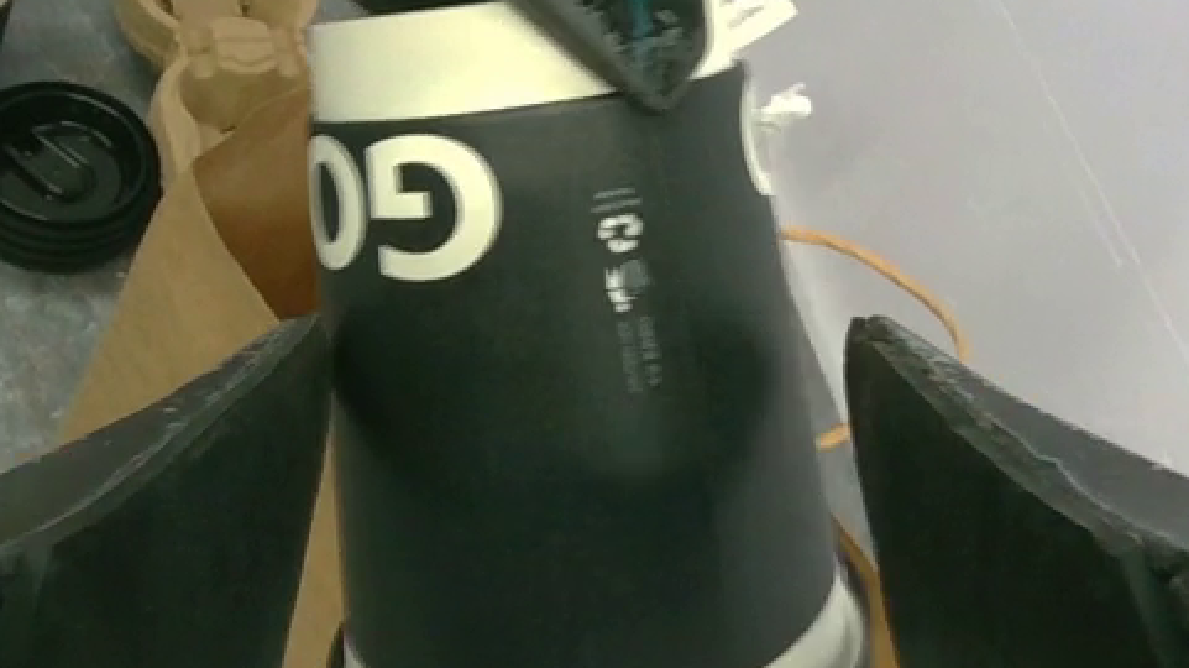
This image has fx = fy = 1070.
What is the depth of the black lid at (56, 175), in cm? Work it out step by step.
Real size ~ 9.6 cm
Opposite edges: (56, 82), (56, 270)
Size in pixels = 270 - 82 = 188 px
Depth = focal length * real size / size in pixels = 1070 * 9.6 / 188 = 54.6 cm
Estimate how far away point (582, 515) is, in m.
0.127
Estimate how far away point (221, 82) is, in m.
0.574
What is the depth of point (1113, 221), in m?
0.646
